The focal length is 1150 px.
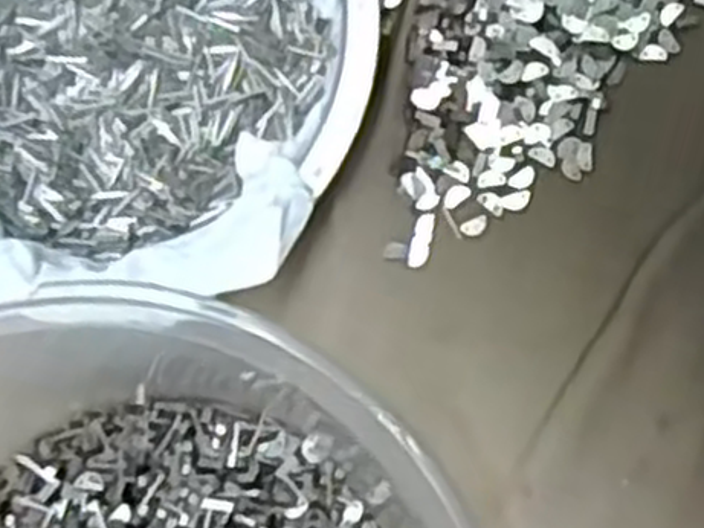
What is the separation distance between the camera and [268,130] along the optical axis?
0.875 feet

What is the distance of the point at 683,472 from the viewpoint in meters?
0.254

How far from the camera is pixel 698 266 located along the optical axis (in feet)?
0.846

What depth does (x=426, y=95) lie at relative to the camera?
0.262 m

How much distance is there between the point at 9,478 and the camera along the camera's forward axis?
25.9 cm

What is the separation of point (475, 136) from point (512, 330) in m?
0.045

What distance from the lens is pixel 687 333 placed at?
25.7 centimetres

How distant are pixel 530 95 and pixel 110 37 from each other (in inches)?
3.89

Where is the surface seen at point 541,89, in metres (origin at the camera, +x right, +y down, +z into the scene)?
(0.044, -0.041, 0.262)

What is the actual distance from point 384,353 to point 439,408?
17 millimetres

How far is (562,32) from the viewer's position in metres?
0.262

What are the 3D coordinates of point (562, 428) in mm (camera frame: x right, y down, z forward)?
(48, 37, 257)

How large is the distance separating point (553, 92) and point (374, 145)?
43 millimetres

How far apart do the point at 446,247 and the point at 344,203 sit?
2.5cm

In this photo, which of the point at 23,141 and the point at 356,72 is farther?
the point at 23,141

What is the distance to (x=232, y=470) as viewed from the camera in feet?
0.854

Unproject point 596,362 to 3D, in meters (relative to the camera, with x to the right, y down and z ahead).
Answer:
(0.056, 0.022, 0.258)

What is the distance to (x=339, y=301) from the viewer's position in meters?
0.260

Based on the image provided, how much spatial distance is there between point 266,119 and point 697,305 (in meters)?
0.108
